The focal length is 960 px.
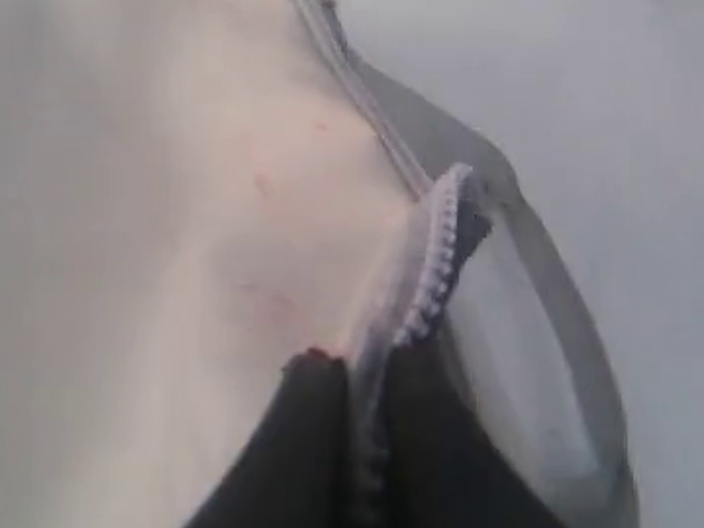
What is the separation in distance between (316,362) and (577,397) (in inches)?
11.84

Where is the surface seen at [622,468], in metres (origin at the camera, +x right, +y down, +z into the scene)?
(0.104, 0.078, 0.387)

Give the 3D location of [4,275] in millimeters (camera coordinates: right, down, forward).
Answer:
(-101, 3, 284)

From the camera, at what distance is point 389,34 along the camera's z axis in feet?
1.61

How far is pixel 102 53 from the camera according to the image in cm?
32.8

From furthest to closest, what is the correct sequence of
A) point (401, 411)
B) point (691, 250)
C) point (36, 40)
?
point (691, 250)
point (36, 40)
point (401, 411)

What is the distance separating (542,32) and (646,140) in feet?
0.27

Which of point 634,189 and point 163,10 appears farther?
point 634,189

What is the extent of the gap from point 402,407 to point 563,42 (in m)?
0.46

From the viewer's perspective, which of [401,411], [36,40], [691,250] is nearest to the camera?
[401,411]

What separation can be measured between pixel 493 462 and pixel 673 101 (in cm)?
47.6

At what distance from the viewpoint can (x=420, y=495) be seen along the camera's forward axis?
0.09 meters

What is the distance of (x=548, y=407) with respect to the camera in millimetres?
388

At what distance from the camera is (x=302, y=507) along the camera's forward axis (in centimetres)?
8.4

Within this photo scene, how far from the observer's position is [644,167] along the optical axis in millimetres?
488

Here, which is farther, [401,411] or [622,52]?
[622,52]

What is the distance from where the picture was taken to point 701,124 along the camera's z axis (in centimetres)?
52.0

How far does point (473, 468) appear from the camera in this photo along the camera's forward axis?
9.0 centimetres

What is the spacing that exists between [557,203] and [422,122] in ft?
0.24

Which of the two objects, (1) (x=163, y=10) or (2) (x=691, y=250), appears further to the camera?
(2) (x=691, y=250)

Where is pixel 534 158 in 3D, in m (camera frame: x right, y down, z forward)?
(0.089, -0.052, 0.469)

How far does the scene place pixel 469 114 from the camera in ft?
1.55

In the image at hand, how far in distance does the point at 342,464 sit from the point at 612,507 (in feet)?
1.00
